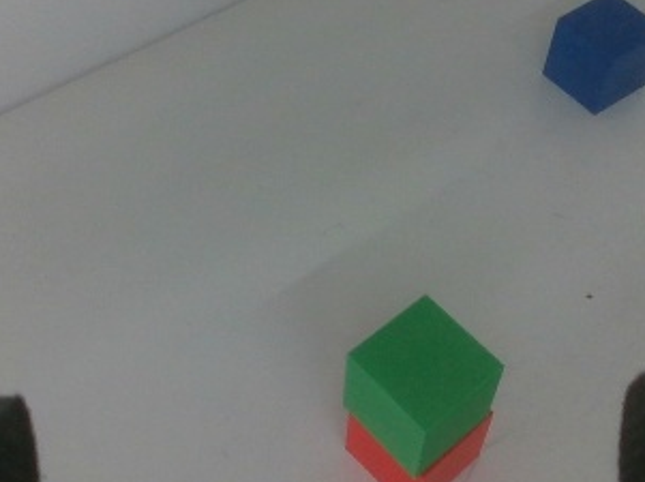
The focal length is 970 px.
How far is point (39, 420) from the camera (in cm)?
53.4
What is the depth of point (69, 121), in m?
0.68
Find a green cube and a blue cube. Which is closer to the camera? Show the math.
Green cube: pixel (423, 373), depth: about 40.5 cm
Blue cube: pixel (609, 39), depth: about 63.4 cm
Comparison: 40.5 < 63.4
Closer to the camera: green cube
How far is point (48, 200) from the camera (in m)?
0.64
